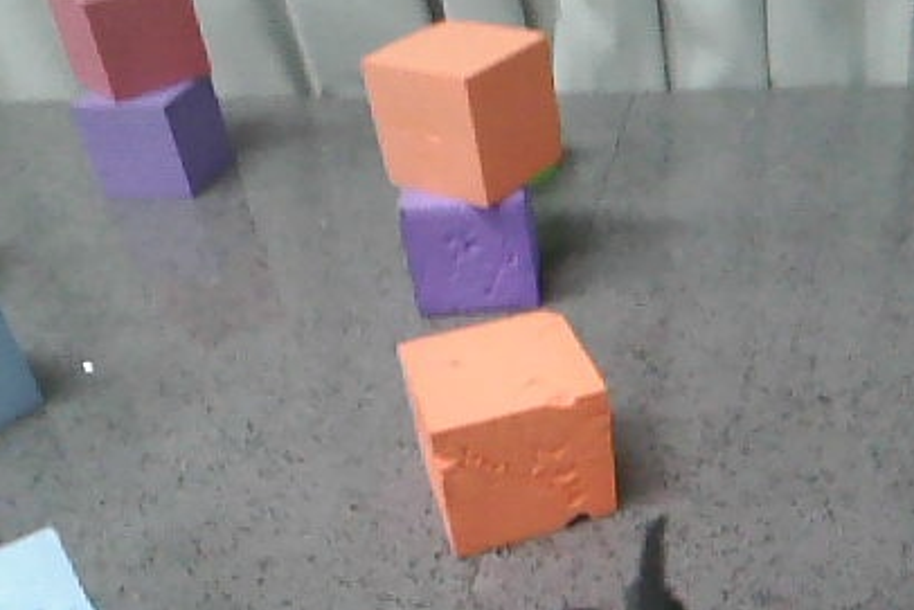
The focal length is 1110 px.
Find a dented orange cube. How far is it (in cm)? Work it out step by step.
Pixel: (507, 392)
Opposite edges: (489, 323), (542, 534)
Apparent size = sqrt((542 - 489)**2 + (534 - 323)**2) = 218 px
Real size ~ 8.1 cm
Depth = focal length * real size / apparent size = 1110 * 8.1 / 218 = 41.2 cm
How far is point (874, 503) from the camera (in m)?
0.408
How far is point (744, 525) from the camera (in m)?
0.403
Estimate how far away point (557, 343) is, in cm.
40.3
